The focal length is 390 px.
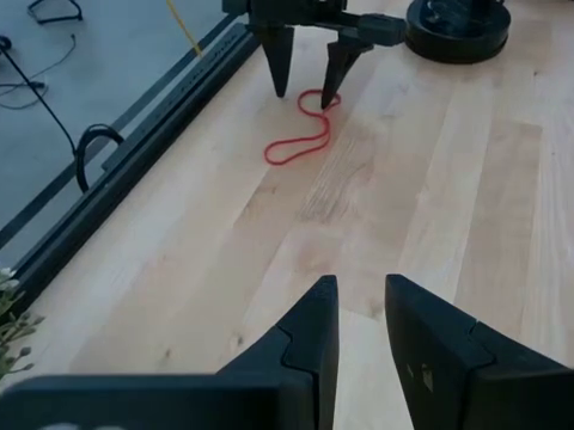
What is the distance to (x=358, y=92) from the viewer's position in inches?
16.74

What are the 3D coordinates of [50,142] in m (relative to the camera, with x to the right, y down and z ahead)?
(-1.025, -0.316, 1.786)

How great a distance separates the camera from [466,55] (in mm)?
428

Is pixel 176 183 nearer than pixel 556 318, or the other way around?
pixel 556 318

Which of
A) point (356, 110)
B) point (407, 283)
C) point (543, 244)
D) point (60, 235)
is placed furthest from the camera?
point (356, 110)

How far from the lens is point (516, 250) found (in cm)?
28.4

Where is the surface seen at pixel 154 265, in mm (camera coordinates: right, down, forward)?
(-104, 41, 319)

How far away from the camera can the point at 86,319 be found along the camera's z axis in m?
0.298

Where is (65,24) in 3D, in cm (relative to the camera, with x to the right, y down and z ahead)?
(-132.9, -115.0, 246.3)

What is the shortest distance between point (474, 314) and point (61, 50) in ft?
8.643

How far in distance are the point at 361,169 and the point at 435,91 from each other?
0.144 metres

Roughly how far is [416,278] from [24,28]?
2.986 meters

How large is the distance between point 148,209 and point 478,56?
0.394 metres

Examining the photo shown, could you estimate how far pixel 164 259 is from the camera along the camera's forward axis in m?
0.322

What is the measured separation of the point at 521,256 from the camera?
28.0 cm

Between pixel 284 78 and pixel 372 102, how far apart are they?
0.324 feet

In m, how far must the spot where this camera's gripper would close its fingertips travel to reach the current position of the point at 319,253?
0.198

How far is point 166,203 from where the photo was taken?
0.359 metres

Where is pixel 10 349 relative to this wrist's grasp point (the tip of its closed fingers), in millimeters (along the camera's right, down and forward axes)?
(-134, 35, 62)

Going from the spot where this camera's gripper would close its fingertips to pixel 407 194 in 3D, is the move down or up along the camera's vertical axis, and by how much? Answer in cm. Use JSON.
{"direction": "up", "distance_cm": 3.9}

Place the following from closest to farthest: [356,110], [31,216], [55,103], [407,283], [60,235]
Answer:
[407,283] < [60,235] < [356,110] < [31,216] < [55,103]

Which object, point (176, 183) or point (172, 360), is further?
point (176, 183)

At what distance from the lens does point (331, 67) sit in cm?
37.8

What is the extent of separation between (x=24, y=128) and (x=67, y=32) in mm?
868

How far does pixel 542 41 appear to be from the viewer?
447mm

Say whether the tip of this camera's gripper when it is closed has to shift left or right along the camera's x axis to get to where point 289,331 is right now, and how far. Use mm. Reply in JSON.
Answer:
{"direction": "left", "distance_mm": 20}
